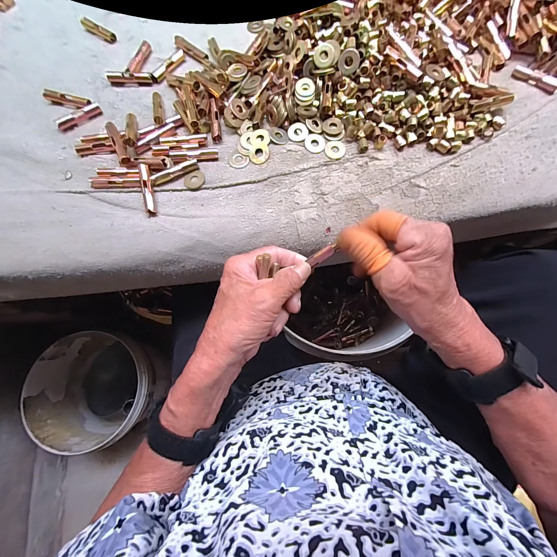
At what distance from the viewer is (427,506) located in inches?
6.95

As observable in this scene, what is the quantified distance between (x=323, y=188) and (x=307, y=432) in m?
0.225

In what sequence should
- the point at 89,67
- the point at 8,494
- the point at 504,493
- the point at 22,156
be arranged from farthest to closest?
1. the point at 8,494
2. the point at 89,67
3. the point at 22,156
4. the point at 504,493

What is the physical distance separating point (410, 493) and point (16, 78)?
0.564m

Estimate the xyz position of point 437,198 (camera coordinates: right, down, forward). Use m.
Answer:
(0.158, -0.080, 0.271)

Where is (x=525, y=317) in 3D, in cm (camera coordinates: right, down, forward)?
(24.8, 3.9, 27.4)

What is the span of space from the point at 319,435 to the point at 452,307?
0.146 meters

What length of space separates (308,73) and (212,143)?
12.8 cm

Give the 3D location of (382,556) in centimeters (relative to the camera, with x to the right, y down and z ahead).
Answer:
(5.1, 13.5, 13.3)

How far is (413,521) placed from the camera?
0.149 meters

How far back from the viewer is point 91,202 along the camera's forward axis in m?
0.267

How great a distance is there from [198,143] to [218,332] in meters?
0.203

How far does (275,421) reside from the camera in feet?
0.781

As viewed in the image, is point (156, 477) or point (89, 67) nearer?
point (156, 477)

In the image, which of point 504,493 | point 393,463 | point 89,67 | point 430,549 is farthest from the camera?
point 89,67

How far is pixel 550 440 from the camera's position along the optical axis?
20.4 cm

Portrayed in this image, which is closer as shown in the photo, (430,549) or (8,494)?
(430,549)

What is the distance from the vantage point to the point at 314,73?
0.292 meters

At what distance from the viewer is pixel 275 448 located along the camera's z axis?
0.209 meters

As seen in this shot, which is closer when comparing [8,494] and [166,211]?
[166,211]

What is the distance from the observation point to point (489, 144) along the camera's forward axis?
28.3cm

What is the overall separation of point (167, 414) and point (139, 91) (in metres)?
0.346

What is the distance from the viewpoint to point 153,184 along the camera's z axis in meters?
0.273
